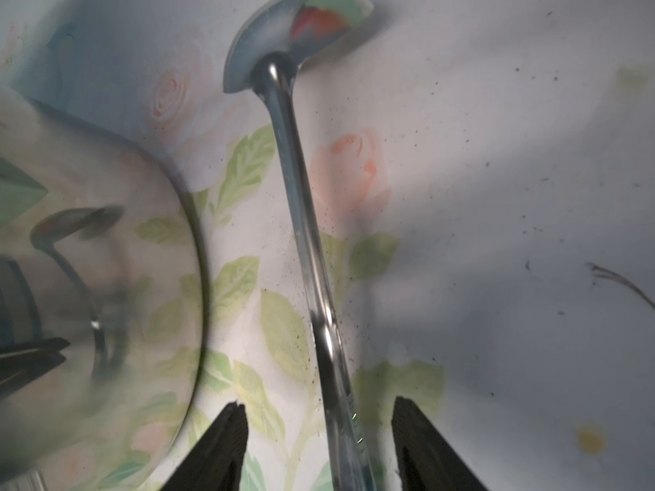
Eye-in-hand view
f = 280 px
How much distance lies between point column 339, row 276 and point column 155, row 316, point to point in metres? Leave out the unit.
0.090
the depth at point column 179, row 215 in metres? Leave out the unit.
0.161
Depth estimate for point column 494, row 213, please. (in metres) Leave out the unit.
0.113
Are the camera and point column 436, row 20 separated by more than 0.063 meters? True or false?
True
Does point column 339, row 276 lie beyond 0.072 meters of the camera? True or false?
True
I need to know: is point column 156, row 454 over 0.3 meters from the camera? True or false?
False
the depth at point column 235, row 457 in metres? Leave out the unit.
0.084
